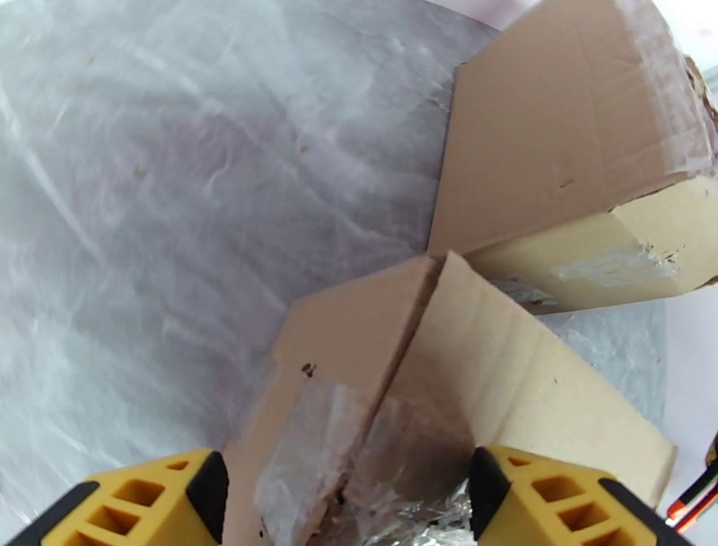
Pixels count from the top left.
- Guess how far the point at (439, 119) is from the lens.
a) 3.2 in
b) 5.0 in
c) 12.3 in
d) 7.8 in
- c
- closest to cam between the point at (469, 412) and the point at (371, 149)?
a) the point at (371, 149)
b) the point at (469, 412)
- b
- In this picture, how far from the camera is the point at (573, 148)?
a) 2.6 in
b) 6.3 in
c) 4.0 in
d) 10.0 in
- b
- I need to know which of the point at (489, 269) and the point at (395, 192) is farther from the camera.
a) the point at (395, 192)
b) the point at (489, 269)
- a
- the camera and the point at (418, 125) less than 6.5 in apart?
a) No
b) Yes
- a
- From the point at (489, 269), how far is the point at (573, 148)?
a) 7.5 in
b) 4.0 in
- b
